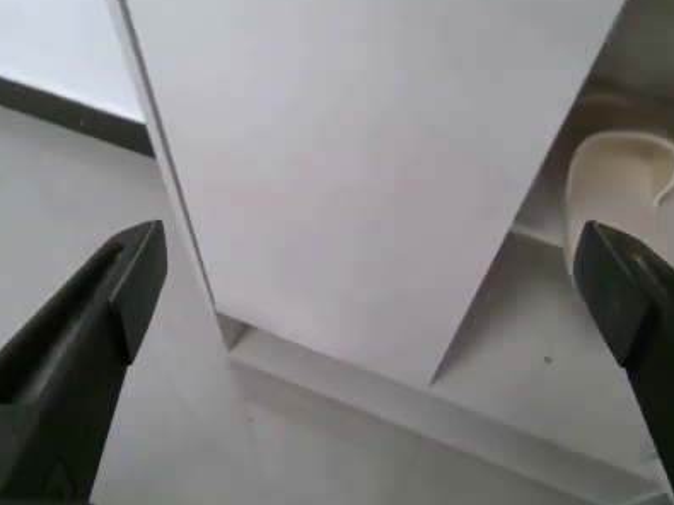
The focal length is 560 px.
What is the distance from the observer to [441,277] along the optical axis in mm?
448

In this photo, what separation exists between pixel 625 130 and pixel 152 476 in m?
0.675

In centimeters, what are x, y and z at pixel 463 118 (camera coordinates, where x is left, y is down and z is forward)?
(-7.3, -7.7, 32.0)

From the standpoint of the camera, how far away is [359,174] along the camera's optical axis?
387mm

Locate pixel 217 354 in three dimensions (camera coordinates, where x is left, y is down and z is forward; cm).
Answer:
(17.3, 14.7, 79.9)

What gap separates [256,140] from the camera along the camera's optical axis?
1.297 ft

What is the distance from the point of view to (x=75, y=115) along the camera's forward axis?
3.135 ft

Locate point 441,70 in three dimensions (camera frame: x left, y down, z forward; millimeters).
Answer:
(-56, -98, 300)

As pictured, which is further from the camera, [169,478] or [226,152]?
[169,478]

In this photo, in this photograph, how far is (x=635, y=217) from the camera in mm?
461

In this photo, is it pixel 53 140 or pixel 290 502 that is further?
pixel 53 140

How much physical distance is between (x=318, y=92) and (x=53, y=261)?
69.3 centimetres

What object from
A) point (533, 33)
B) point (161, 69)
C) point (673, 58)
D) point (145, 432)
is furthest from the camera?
point (145, 432)

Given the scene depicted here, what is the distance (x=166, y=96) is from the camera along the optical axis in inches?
15.37

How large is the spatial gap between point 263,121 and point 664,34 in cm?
39.7

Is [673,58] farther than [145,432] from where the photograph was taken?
No

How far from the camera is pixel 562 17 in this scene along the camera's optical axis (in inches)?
10.11

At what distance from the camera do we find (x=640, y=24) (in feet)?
1.698

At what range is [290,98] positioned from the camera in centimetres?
35.4

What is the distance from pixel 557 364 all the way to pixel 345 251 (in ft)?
1.093

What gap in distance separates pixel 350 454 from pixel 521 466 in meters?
0.224

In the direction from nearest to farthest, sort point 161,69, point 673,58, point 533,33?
point 533,33 < point 161,69 < point 673,58

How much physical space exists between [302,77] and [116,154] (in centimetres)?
74.0
